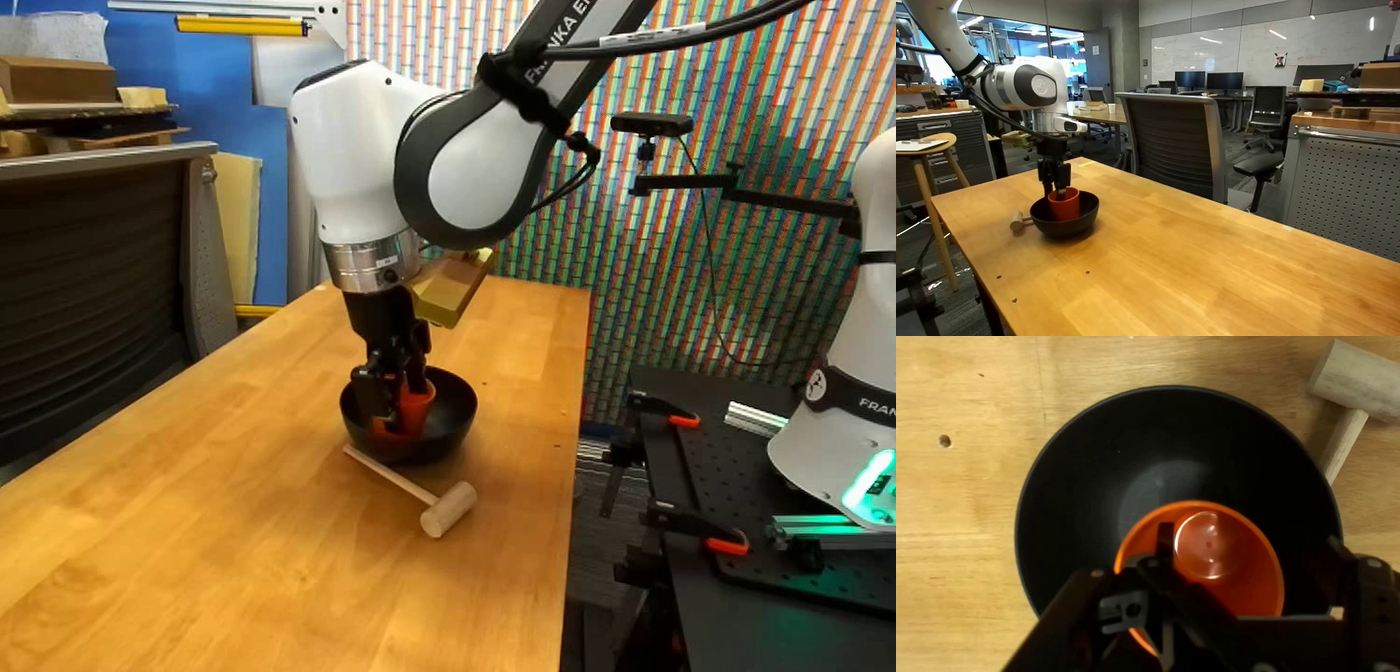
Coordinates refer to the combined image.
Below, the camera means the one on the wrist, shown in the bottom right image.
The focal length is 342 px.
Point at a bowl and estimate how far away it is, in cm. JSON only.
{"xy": [1075, 476], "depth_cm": 20.8}
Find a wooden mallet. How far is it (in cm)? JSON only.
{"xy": [1376, 385], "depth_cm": 18.3}
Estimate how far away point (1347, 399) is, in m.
0.195
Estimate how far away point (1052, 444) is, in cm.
17.6
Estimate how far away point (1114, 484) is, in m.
0.235
